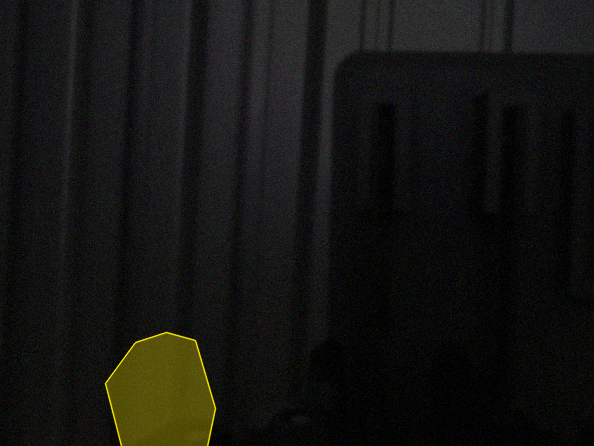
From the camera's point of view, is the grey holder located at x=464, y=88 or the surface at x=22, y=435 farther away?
the surface at x=22, y=435
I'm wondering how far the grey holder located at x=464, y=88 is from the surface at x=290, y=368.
109 millimetres
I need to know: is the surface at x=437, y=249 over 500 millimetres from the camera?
no
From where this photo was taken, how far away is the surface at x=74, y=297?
217 millimetres
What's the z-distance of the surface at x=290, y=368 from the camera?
210 millimetres
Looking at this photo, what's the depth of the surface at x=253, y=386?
212 millimetres
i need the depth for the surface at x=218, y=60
206 millimetres
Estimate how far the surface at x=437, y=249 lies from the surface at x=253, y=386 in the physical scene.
79 millimetres
